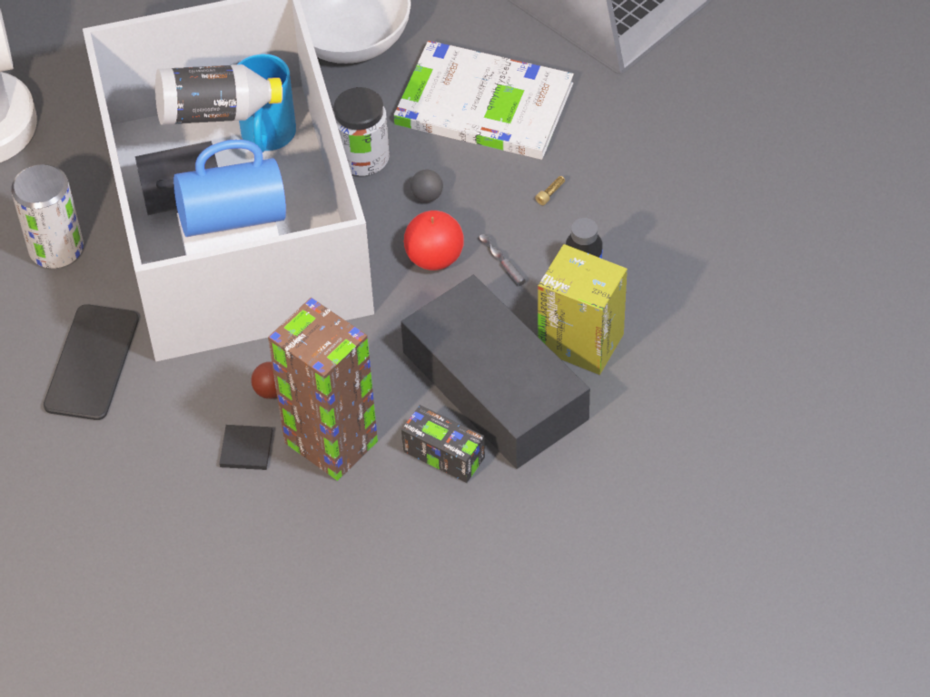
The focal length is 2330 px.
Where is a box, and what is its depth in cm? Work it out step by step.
Location: (443, 443)
Endpoints: (405, 424), (480, 462)
Size in pixels = sqrt((480 - 405)^2 + (462 - 424)^2) = 84 px
Physical size ≈ 9.4 cm
Distance = focal length * physical size / size in pixels = 2330 * 9.4 / 84 = 260.7 cm
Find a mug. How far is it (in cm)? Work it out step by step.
Location: (230, 192)
Endpoints: (175, 194), (279, 176)
Size in pixels = sqrt((279 - 175)^2 + (194 - 176)^2) = 106 px
Physical size ≈ 12.0 cm
Distance = focal length * physical size / size in pixels = 2330 * 12.0 / 106 = 263.8 cm
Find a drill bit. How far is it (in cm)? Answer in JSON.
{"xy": [504, 261], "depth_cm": 276.5}
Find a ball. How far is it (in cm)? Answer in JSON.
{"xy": [426, 185], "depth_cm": 280.4}
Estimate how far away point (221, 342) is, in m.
2.708
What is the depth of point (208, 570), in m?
2.540
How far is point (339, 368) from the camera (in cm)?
245.6
